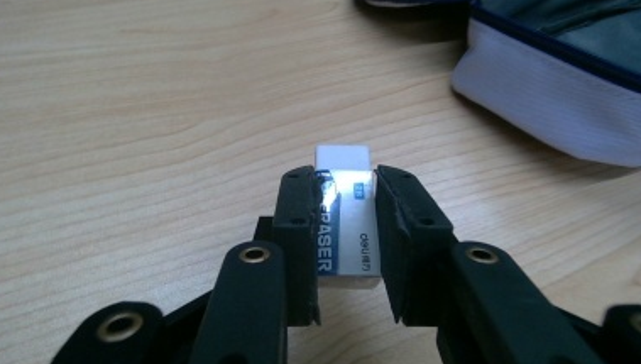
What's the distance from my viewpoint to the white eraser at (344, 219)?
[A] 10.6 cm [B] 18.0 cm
A
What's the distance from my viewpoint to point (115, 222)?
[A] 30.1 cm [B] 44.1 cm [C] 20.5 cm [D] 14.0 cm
D
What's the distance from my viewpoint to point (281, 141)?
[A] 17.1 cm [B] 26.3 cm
A
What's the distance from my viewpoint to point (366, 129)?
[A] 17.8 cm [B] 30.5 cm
A
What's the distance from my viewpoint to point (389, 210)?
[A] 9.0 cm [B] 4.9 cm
A
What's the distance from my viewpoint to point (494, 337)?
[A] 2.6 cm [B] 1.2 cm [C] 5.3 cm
C
